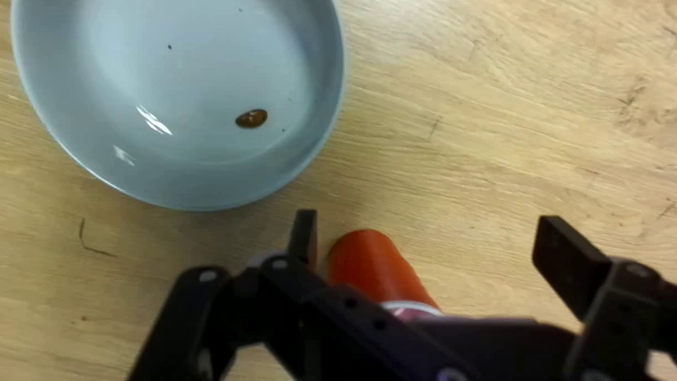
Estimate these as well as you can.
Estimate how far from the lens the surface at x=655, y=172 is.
Along the camera's viewing axis, the surface at x=655, y=172 is 0.358 metres out.

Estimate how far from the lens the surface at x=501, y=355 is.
Along the camera's viewing axis, the surface at x=501, y=355 is 0.086 metres out.

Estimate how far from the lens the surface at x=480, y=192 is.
Along the camera's viewing axis, the surface at x=480, y=192 is 0.348 metres out.

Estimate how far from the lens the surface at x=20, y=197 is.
Along the camera's viewing axis, the surface at x=20, y=197 is 0.310 metres out.

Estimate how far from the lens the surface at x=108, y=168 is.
Along the camera's viewing axis, the surface at x=108, y=168 is 0.250 metres out.

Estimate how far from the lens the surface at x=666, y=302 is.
Along the camera's viewing axis, the surface at x=666, y=302 is 0.107 metres out.

